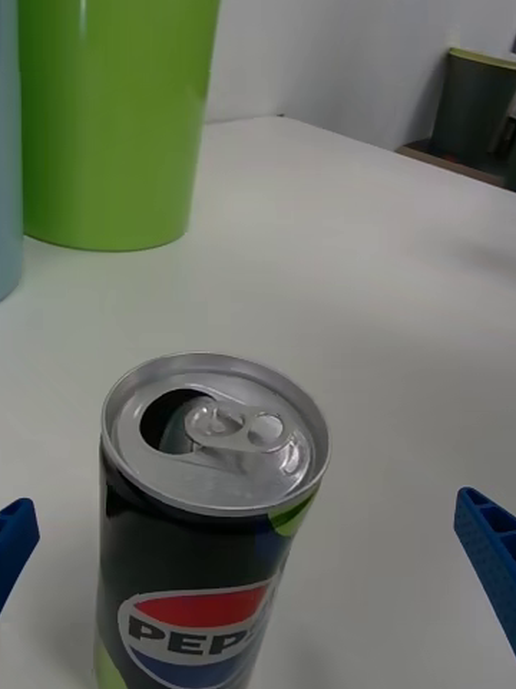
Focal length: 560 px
I want the one farther from the camera, point column 271, row 293 or point column 483, row 193. point column 483, row 193
Figure out whether point column 88, row 605 or point column 337, row 72 is nearer the camera. point column 88, row 605
Which one is farther, camera-wise: point column 466, row 0 or point column 271, row 668? point column 466, row 0
